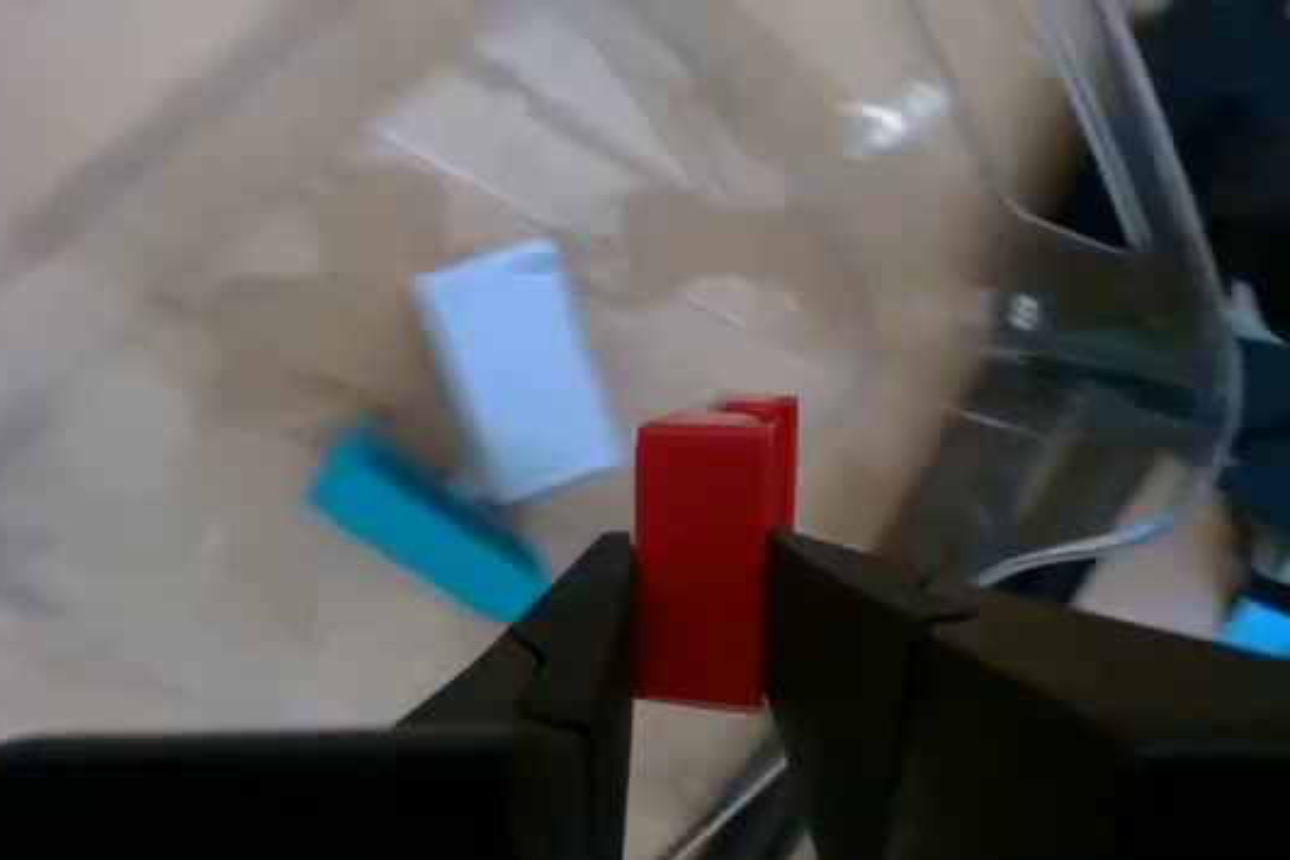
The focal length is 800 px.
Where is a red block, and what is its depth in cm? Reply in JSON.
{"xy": [708, 484], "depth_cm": 9.4}
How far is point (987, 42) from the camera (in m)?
0.24
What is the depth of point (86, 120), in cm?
17.8
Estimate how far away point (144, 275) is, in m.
0.19
